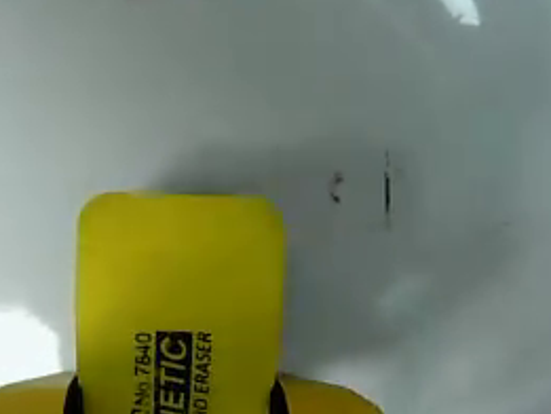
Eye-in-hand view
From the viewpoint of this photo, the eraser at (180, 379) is 3.5 inches away.
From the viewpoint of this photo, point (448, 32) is 6.2 inches away.
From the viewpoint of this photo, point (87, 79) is 5.3 inches away.
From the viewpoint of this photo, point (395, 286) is 5.8 inches away.
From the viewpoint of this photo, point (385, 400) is 5.7 inches away.
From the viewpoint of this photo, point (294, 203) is 5.7 inches away.
